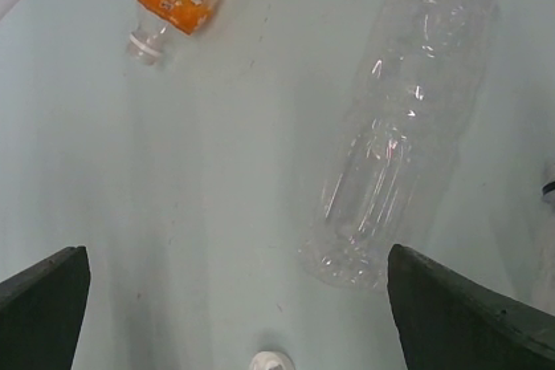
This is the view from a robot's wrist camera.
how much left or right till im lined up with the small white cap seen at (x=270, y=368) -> 21 millimeters right
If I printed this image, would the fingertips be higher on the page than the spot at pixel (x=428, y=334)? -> yes
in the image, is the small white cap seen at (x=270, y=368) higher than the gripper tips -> no
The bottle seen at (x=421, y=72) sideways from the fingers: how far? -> 110 millimeters right
